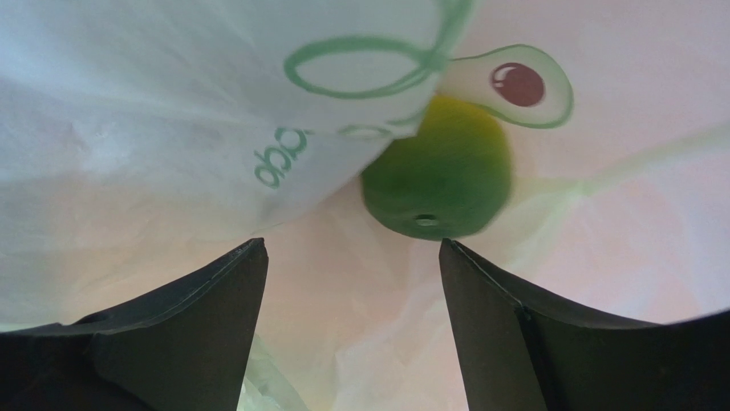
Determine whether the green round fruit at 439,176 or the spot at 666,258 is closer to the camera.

green round fruit at 439,176

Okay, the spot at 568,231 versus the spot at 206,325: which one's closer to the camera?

spot at 206,325

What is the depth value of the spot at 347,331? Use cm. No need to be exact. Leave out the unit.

24

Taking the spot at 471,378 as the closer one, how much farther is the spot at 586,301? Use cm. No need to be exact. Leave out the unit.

14

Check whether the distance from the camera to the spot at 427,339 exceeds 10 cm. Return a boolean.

true

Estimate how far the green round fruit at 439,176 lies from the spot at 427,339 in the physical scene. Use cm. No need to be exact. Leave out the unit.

13

